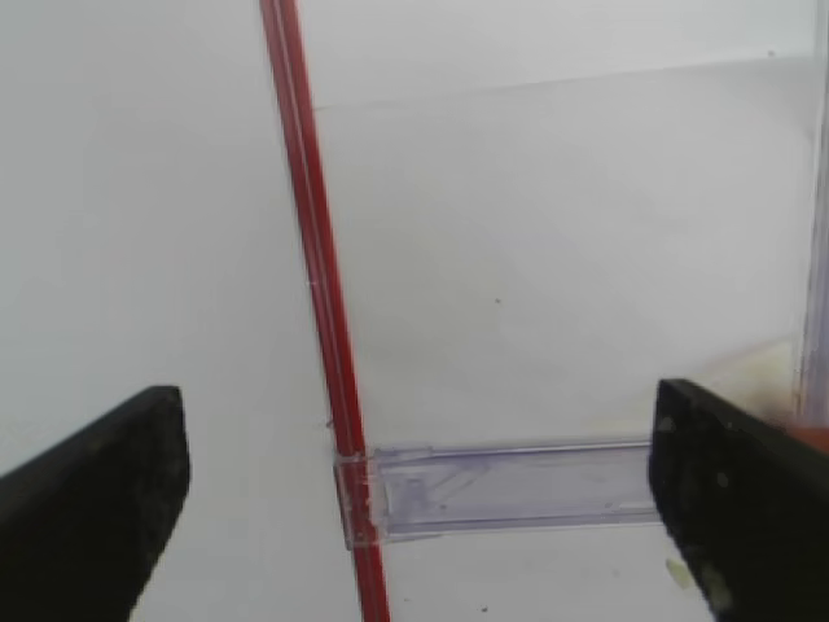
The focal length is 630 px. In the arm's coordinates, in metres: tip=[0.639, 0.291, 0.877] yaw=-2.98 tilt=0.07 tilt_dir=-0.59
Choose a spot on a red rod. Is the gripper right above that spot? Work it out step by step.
Red rod: pixel (283, 33)
Going straight down, the gripper lands at: (430, 268)
Offset right in the image ≈ -0.045 m
Offset up in the image ≈ 0.074 m
Image right, in the arm's axes = (cos(yaw), sin(yaw)) = (cos(-2.98), sin(-2.98)) = (-0.987, -0.161)
Image up, in the arm's axes = (-sin(yaw), cos(yaw)) = (0.161, -0.987)
Move = offset right × image right + offset up × image up = -0.045 × (-0.987, -0.161) + 0.074 × (0.161, -0.987) = (0.056, -0.066) m
Target = tip + move = (0.639, 0.291) + (0.056, -0.066) = (0.695, 0.225) m
Length of the move = √(0.056² + (-0.066)²) = 0.087 m
Lined up (within 0.02 m)? 0.087 ≥ 0.02, so no
